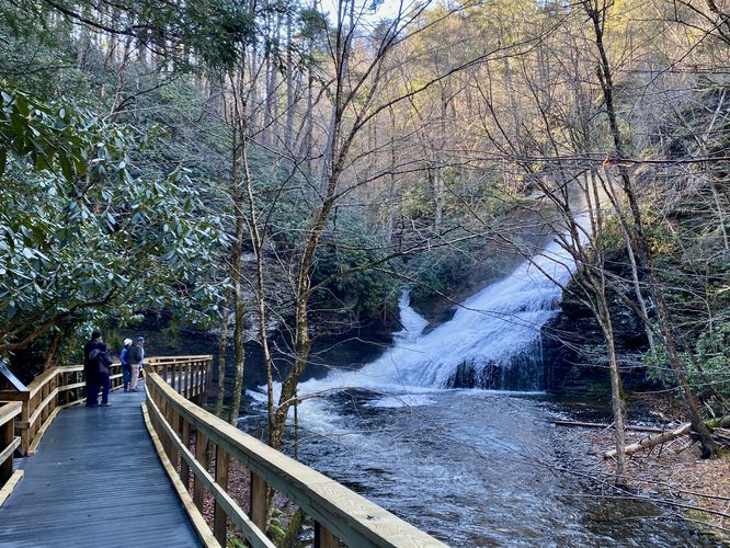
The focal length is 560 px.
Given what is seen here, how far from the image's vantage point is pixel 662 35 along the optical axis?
770 centimetres

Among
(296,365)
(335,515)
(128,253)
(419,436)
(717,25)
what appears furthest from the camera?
(419,436)

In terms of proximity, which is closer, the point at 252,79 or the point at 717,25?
the point at 717,25

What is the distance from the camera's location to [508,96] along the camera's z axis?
9023mm

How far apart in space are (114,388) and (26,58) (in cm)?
1020

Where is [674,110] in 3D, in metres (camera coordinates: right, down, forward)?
(4.33, -2.29, 7.77)

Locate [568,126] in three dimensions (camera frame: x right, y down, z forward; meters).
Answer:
(2.94, -2.13, 8.03)

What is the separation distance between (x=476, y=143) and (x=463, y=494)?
18.2ft

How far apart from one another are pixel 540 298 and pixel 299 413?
416 inches

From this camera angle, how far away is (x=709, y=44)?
22.4ft

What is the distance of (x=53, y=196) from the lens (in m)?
6.64

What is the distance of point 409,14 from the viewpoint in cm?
608

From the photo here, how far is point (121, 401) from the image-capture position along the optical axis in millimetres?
12969

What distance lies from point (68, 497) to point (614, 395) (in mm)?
7819

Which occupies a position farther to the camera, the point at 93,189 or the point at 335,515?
the point at 93,189

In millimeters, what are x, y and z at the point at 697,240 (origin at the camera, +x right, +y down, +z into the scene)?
(6437, -647, 10758)

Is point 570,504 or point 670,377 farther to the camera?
point 670,377

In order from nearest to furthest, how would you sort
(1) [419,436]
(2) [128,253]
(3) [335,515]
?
(3) [335,515] → (2) [128,253] → (1) [419,436]

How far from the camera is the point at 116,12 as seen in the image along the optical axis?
715 cm

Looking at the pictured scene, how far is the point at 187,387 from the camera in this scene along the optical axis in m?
15.3

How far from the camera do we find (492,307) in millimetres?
21766

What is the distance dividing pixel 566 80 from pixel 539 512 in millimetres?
6323

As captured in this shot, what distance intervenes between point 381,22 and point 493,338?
15.8 meters
